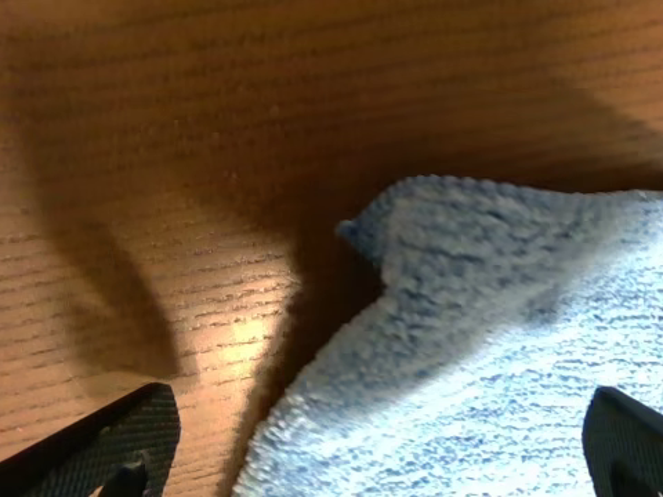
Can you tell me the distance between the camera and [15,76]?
83 millimetres

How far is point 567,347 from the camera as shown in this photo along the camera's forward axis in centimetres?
11.5

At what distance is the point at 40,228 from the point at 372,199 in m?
0.066

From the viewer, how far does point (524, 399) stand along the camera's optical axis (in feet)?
0.392

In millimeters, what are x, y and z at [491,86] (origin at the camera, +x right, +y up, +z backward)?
(34, 35, -92)

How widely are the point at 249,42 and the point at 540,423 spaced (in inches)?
4.81

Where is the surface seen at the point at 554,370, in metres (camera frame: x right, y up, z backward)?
(0.061, -0.034, -0.117)

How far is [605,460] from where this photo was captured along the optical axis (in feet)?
0.265

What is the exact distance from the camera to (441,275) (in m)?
0.101

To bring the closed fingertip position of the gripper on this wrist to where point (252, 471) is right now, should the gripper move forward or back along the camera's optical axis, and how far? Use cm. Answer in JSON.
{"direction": "forward", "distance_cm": 2.2}

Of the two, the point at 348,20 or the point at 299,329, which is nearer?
the point at 348,20

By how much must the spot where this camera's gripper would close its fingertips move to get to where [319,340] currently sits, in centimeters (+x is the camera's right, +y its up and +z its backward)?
(-1.1, 1.2, -1.4)

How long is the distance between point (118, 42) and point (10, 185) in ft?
0.111

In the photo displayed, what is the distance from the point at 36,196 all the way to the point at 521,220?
0.100m

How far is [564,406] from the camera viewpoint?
0.399 feet

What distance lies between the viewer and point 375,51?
0.088 meters

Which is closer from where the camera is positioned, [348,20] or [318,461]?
[348,20]

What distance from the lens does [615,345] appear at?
0.382 ft

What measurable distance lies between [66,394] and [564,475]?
5.43 inches

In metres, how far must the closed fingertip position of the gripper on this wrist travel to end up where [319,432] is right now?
0.025

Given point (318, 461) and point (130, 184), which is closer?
point (130, 184)

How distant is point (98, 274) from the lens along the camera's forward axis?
97mm

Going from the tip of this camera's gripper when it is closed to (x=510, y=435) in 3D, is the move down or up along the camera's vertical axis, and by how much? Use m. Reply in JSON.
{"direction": "down", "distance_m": 0.020}

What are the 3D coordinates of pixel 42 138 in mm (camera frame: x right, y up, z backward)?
(-53, 20, -87)
